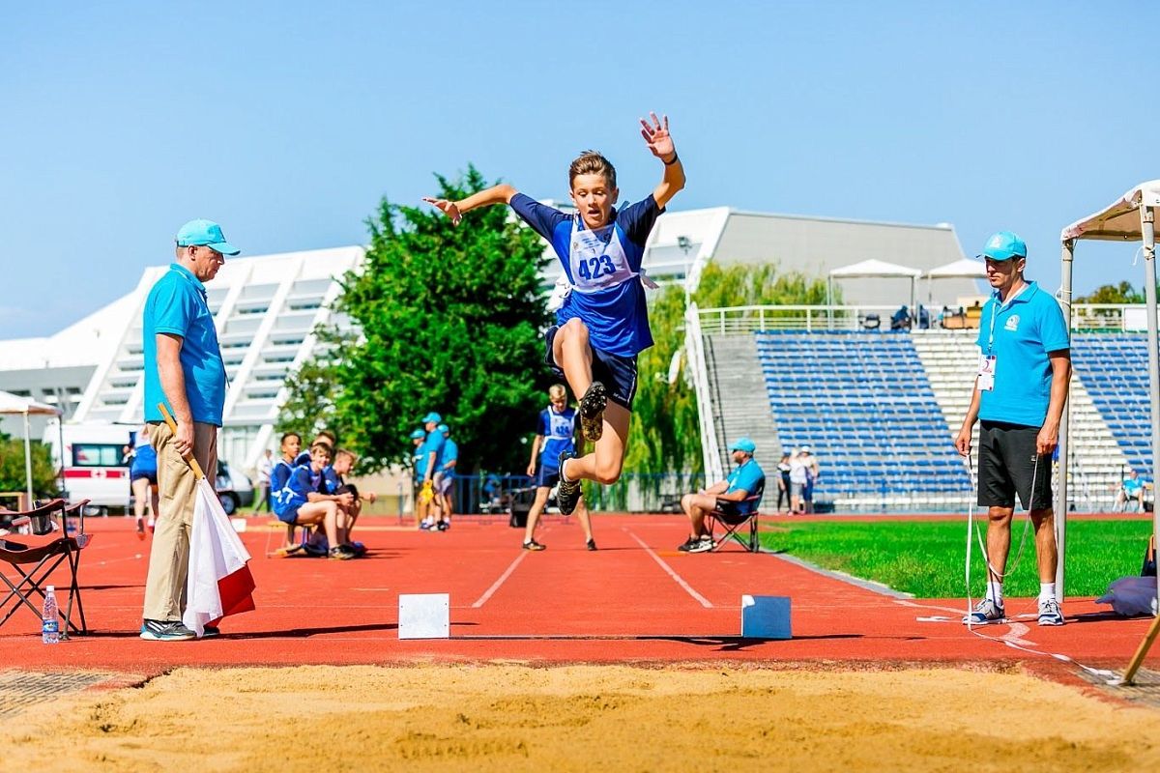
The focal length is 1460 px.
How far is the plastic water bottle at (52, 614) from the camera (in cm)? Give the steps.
Opposite edges: (51, 584), (51, 644)
Physical size ≈ 32.8 cm
Size in the image = 644 − 584 = 60 px
Distance from the camera = focal length × physical size / size in the image = 1460 × 32.8 / 60 = 798.1 cm
